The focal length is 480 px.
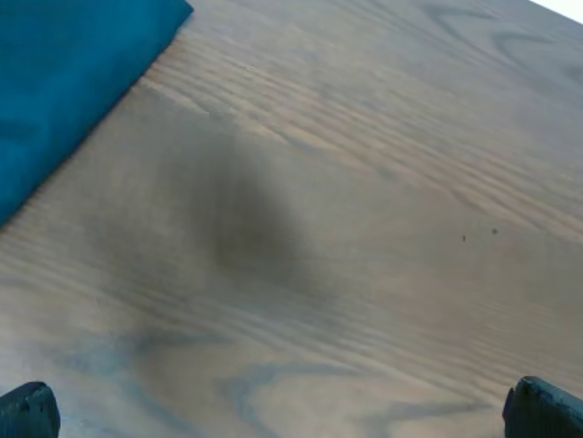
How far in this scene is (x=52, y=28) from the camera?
0.365 m

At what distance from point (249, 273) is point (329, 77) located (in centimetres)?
22.1

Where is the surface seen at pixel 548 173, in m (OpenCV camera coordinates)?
(0.274, -0.049, 0.516)

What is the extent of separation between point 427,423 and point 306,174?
0.224 m

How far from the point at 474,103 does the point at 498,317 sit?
0.235 metres

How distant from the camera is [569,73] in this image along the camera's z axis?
597mm

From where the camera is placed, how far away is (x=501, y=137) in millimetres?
515

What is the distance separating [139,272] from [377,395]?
20.1cm

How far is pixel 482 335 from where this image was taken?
0.411 metres

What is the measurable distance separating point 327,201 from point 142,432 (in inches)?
9.07

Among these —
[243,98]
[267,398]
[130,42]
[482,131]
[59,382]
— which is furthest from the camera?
[482,131]

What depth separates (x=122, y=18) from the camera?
389 mm

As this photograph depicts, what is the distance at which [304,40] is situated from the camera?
48.4 cm

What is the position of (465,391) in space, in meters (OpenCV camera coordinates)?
(0.141, 0.140, 0.384)

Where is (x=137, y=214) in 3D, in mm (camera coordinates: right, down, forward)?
(-117, -3, 360)

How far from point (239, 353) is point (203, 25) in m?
0.302

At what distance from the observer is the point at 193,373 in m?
0.326

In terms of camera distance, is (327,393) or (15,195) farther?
(327,393)

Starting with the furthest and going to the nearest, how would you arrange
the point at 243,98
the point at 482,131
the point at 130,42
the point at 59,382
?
the point at 482,131 → the point at 243,98 → the point at 130,42 → the point at 59,382

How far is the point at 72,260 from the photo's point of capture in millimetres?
332

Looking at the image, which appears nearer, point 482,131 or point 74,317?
point 74,317

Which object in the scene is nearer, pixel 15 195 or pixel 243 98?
pixel 15 195

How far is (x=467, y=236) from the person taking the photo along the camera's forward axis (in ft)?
1.473
